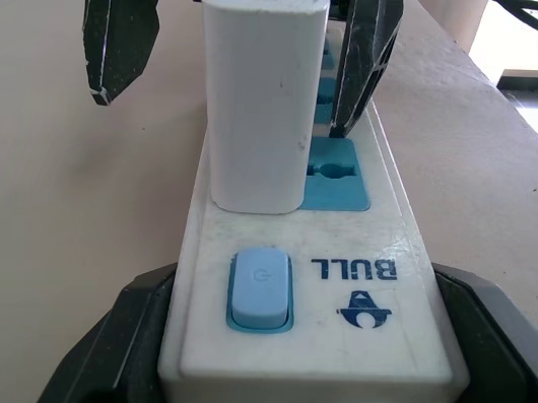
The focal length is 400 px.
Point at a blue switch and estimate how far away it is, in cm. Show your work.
Position in the image: (260, 289)
Edge pixels: (227, 289), (292, 289)
Size in pixels = 292 - 227 = 65 px
Actual size ~ 1.3 cm
Distance = focal length * actual size / size in pixels = 400 * 1.3 / 65 = 8.0 cm
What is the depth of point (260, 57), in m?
0.073
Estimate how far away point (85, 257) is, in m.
0.122
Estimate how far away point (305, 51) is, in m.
0.073
